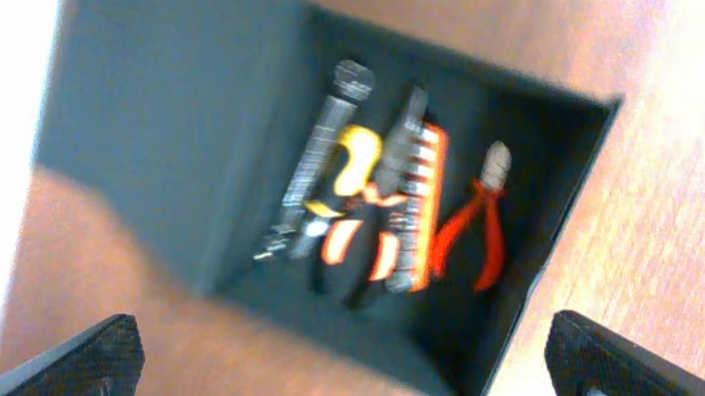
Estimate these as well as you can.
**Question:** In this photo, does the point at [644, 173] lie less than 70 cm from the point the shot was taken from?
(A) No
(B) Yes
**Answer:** B

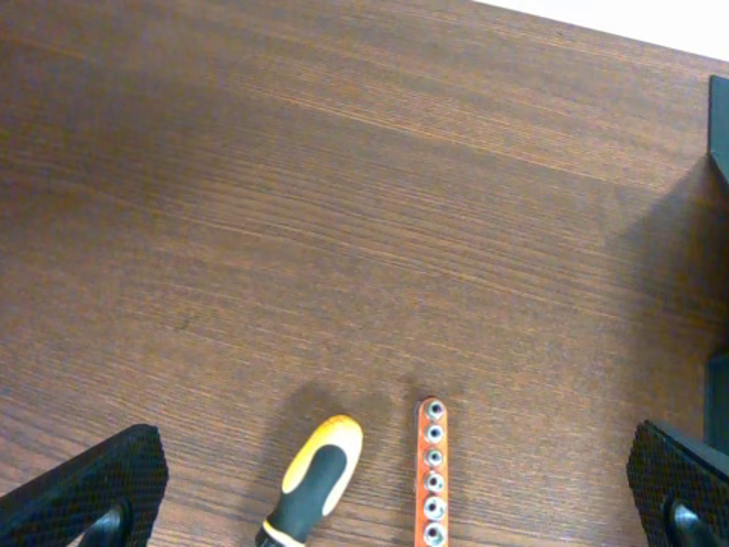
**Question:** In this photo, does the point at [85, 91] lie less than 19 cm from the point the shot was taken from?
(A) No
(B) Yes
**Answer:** A

